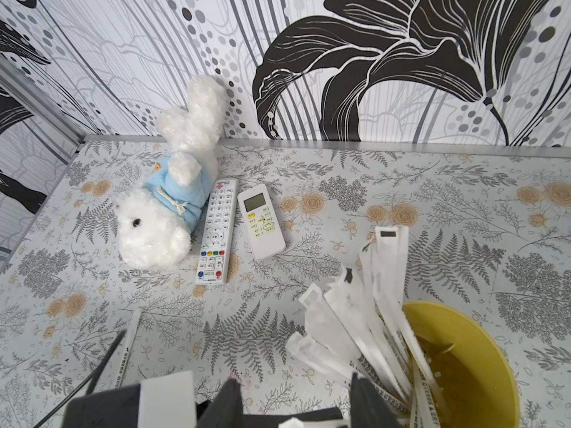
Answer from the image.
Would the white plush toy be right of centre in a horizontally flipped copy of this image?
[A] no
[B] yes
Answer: [B]
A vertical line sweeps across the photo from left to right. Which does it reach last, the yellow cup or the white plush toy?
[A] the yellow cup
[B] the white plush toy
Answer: [A]
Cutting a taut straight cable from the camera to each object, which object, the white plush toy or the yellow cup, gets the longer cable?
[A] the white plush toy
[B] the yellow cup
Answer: [A]
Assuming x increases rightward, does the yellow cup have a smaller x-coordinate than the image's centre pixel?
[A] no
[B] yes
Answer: [A]
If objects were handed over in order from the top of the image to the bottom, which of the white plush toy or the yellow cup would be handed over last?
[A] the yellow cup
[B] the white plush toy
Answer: [A]
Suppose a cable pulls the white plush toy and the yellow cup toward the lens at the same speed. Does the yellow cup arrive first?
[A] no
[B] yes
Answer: [B]
